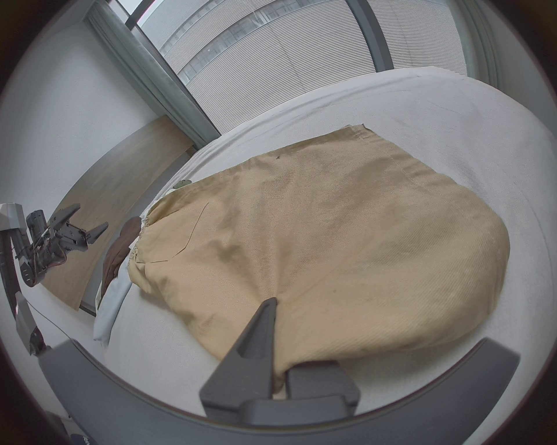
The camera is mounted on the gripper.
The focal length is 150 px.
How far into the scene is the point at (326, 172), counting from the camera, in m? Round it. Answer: About 0.13m.
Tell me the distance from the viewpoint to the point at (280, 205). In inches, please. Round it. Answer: About 5in.
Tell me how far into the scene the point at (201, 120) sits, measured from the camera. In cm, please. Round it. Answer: About 100cm.
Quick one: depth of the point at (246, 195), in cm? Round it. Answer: About 16cm.
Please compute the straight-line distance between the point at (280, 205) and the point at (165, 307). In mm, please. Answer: About 207mm.
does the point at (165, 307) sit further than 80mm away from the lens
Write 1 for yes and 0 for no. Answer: 1
